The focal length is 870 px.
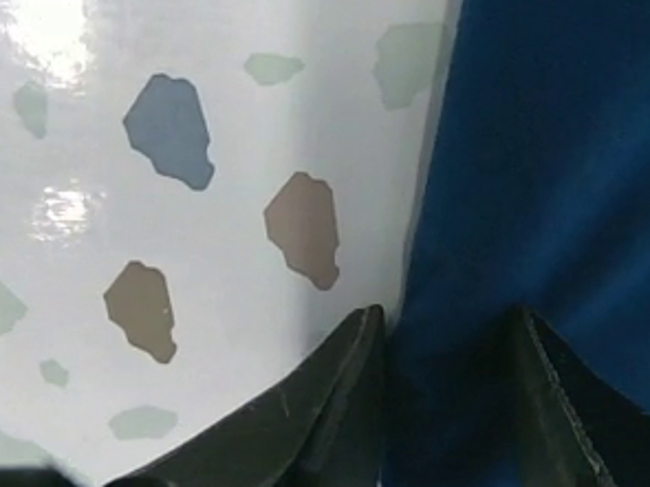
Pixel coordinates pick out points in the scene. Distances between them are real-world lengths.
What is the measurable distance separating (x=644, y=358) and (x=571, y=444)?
68 millimetres

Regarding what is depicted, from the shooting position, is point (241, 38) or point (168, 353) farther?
point (168, 353)

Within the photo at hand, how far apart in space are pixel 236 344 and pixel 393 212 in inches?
1.42

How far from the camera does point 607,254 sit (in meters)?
0.14

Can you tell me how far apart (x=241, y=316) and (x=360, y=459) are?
0.04 metres

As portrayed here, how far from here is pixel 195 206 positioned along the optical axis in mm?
143

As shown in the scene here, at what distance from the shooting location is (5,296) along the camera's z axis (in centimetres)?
14.9

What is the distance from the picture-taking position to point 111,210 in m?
0.14

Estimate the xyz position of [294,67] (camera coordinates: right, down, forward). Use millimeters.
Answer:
(-4, -27, 134)

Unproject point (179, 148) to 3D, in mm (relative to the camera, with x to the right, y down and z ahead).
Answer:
(-22, -15, 139)

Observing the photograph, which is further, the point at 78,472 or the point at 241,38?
the point at 78,472

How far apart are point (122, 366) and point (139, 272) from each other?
0.73 inches

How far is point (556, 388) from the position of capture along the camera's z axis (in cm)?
10.3

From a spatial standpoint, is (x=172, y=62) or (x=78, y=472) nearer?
(x=172, y=62)

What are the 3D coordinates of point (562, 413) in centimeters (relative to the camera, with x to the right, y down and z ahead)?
(2.7, 1.9, 9.6)

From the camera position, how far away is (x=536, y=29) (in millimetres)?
125

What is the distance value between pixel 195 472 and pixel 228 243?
67 millimetres

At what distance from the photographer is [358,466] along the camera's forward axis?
11.4 centimetres

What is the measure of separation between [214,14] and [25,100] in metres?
0.03

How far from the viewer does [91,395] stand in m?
0.16

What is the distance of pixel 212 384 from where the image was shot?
0.16 metres
